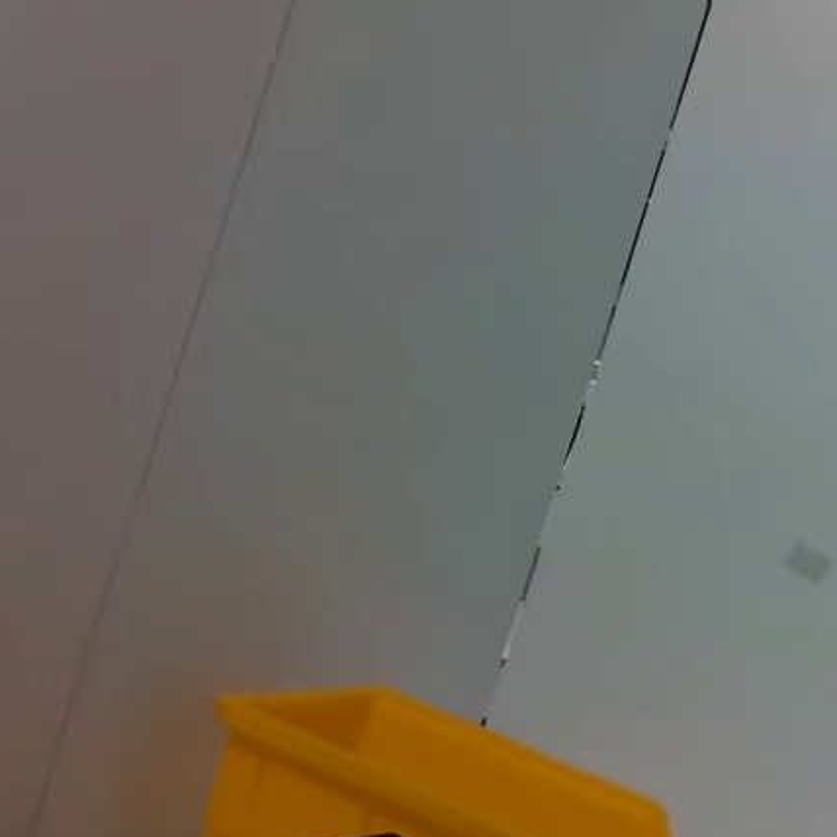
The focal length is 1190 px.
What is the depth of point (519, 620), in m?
0.911
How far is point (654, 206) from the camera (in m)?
0.909
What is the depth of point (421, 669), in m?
0.806
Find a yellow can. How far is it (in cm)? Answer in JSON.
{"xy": [433, 802], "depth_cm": 50.4}
